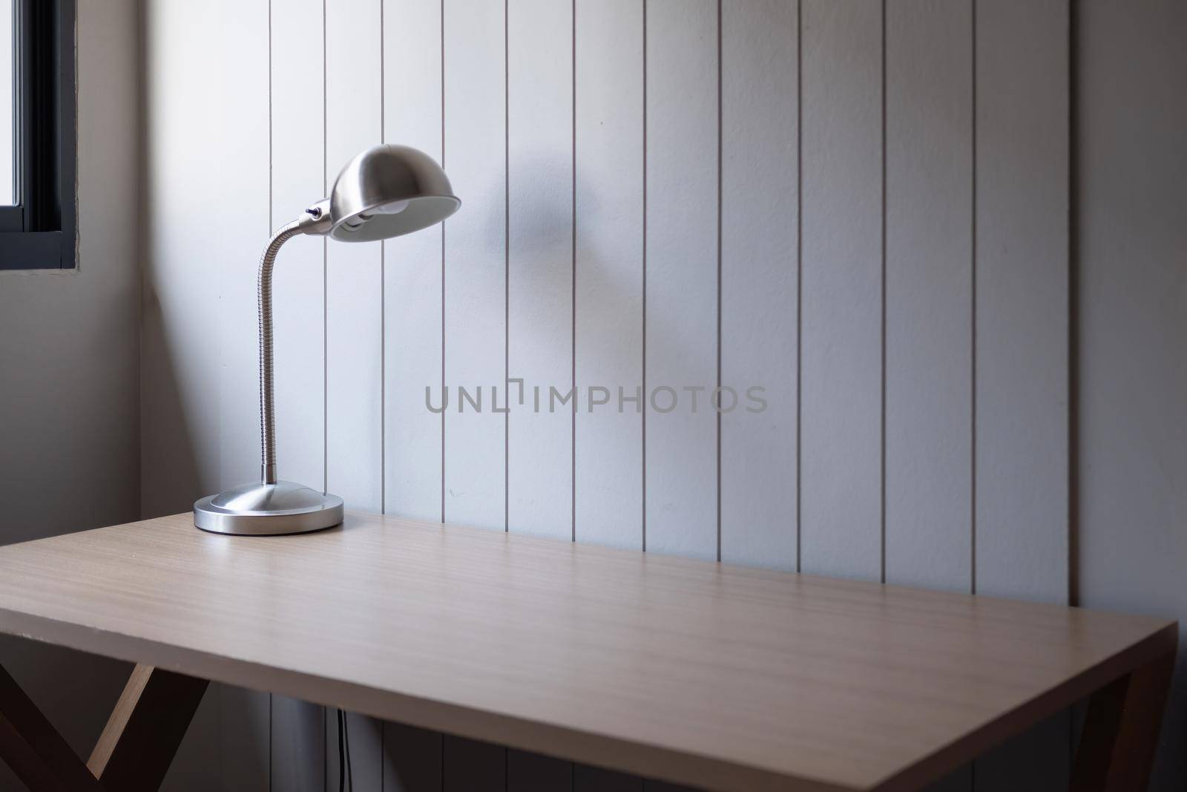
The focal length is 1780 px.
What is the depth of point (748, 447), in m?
1.687
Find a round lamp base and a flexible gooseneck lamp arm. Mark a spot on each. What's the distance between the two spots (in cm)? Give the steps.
Round lamp base: at (267, 510), depth ~ 178.7 cm
Flexible gooseneck lamp arm: at (265, 317), depth ~ 182.4 cm
Gap in the image plane ~ 19.5 cm
Depth gap = 182.4 - 178.7 = 3.7 cm
Total distance = sqrt(gap in the image plane**2 + depth gap**2) = sqrt(19.5**2 + 3.7**2) = 19.8 cm
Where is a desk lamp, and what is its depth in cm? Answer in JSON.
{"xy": [343, 217], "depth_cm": 169.4}
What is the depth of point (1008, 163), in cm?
155.0
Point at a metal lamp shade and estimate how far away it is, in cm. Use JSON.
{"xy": [389, 195], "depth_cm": 165.9}
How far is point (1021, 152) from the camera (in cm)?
154.4
